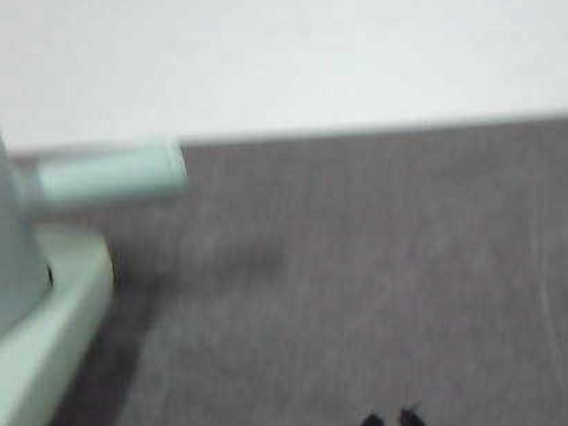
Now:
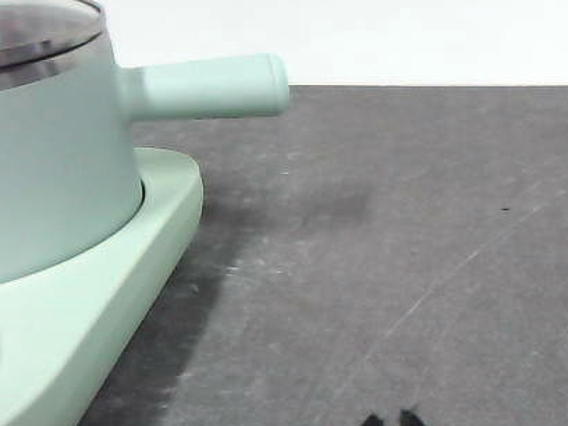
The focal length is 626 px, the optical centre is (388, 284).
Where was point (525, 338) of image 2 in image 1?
[434, 376]
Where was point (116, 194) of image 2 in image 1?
[21, 283]
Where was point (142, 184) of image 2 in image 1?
[48, 268]
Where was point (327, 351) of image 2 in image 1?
[248, 410]
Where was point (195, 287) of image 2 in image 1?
[113, 361]
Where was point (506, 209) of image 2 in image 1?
[411, 251]
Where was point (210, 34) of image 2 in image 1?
[112, 99]
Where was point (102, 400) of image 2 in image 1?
out of view
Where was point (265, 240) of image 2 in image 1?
[180, 305]
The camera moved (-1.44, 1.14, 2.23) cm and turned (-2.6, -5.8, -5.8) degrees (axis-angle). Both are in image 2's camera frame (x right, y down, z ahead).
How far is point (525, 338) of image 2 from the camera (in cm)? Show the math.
Same point in image 1: (434, 376)
Lens distortion: small
Without the rotation = (434, 376) rotated by (2.6, 5.8, 5.8) degrees = (490, 356)
Shift in x = 490 - 525 = -35 px
Pixels from centre = 490 - 388 = 102 px
Depth = (focal length · move right - pixels from centre · move ahead) / shift = (626 · (-1.44) - 102 · 2.23) / (-35) = (-901.44 - 227.46) / (-35) = -1128.9 / (-35) = 32.3 cm
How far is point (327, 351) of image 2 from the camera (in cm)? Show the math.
Same point in image 1: (248, 410)
Lens distortion: small
Without the rotation = (248, 410) rotated by (2.6, 5.8, 5.8) degrees = (304, 368)
Shift in x = 304 - 327 = -23 px
Pixels from centre = 304 - 388 = -84 px
Depth = (focal length · move right - pixels from centre · move ahead) / shift = (626 · (-1.44) - (-84) · 2.23) / (-23) = (-901.44 - (-187.32)) / (-23) = -714.12 / (-23) = 31.0 cm
